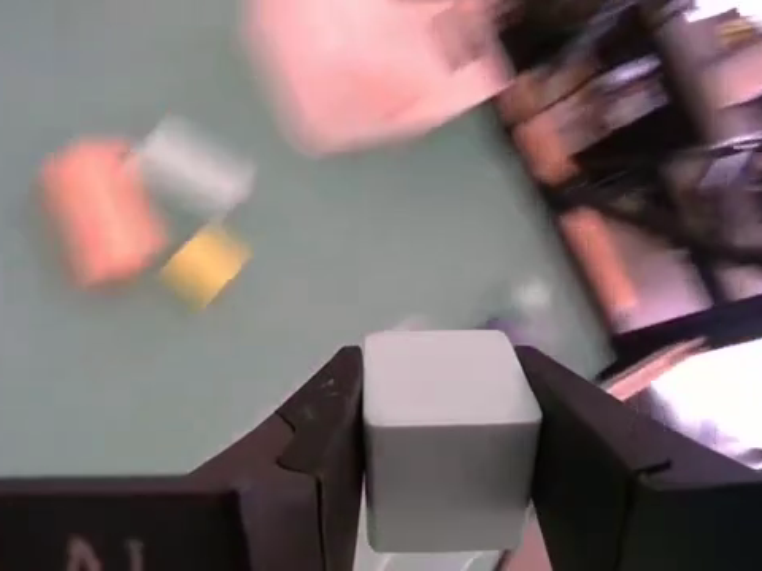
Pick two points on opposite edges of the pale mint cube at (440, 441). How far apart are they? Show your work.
Actual size ≈ 2.9 cm
Opposite edges: (365, 441), (537, 441)
Apparent size = 537 - 365 = 172 px
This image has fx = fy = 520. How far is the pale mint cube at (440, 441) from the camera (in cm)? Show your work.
Distance from the camera = focal length * actual size / apparent size = 520 * 2.9 / 172 = 8.8 cm
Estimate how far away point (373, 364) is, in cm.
9.8
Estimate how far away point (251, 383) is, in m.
0.303
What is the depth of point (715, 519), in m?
0.047
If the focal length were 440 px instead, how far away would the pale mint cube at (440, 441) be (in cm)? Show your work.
Distance from the camera = focal length * actual size / apparent size = 440 * 2.9 / 172 = 7.4 cm
